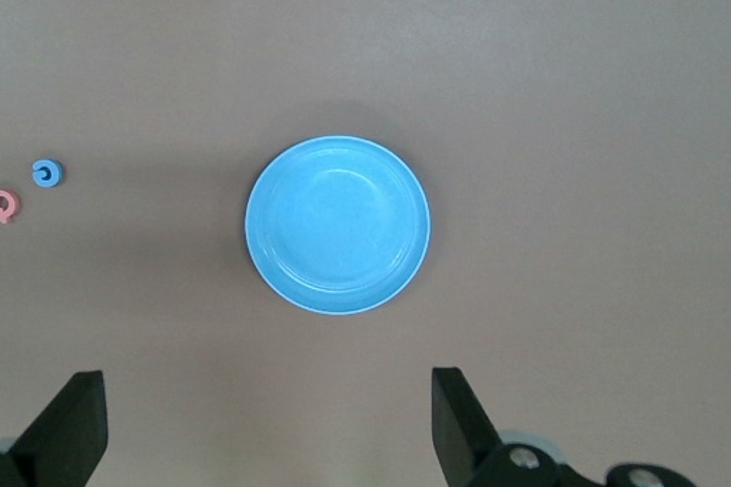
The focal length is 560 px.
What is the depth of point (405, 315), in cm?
63.2
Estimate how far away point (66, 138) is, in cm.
61.7
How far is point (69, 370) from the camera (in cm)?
66.2
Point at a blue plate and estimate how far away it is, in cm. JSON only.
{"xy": [336, 225], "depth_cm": 61.4}
